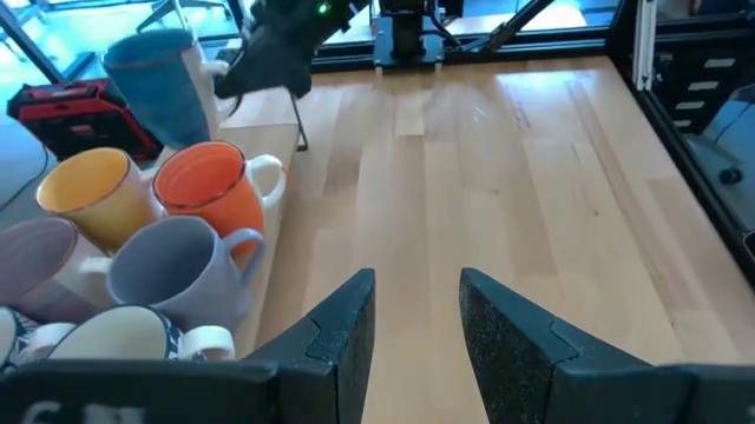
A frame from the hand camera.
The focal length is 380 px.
Query: To aim at the blue mug at 161,72, must I shift up or down in what my camera sees?
Result: up
Query: You're looking through the wrist camera. How would you move to aim straight at the handle at 208,337? Use mm. Just the number. Count right and down as positive.
Result: (-131, 114)
Query: Camera-to-handle at 208,337 range? Use mm. Just the number.
Result: 264
Query: Give the along-axis distance from the fingertip plane to the yellower mug at 92,192. Use mm. Just the number.
Result: 269
Query: Compared with the jaws, is the lavender mug at 174,275 on the left or the right?
Result: left
Query: Moving forward 360mm along where it's aimed, does the hand stay short of the blue mug at 161,72? Answer yes or no.
Result: No.
